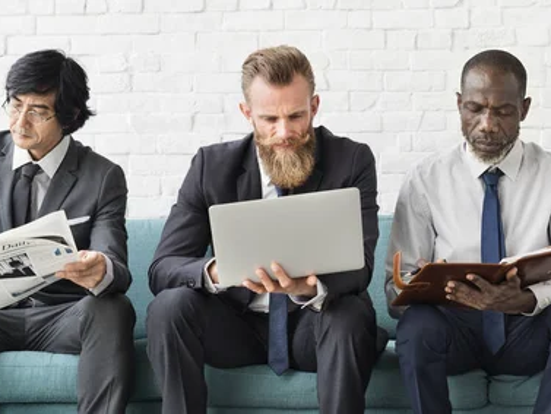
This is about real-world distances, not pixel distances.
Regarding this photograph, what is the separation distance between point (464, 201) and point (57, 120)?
119 centimetres

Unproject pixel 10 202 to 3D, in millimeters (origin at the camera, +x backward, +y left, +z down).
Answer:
(-3250, 761, -13)

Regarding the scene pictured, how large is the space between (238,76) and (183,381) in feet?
5.05

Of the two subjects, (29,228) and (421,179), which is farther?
(421,179)

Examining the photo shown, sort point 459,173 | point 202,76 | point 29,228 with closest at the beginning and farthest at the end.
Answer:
point 29,228, point 459,173, point 202,76

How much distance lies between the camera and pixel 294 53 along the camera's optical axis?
120 inches

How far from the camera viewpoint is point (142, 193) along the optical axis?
4114mm

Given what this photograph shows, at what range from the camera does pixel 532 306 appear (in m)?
2.86

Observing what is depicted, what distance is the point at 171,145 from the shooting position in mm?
4098

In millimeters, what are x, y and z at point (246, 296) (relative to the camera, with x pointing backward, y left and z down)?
(-3045, 79, 243)

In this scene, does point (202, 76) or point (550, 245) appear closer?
point (550, 245)

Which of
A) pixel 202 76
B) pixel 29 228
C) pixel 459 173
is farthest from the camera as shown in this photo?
pixel 202 76

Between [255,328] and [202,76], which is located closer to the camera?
[255,328]

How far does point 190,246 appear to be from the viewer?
3.09m

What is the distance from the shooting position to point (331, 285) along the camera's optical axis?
2.86 meters

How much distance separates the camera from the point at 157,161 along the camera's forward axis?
4108 millimetres

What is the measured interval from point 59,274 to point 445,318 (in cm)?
99

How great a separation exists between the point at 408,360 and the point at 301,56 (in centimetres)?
88

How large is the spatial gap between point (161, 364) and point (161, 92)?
1.48 metres

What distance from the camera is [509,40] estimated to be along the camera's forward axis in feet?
13.1

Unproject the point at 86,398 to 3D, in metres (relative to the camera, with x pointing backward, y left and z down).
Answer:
(-2.94, 0.49, 0.50)

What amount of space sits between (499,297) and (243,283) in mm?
644

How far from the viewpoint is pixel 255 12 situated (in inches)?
160
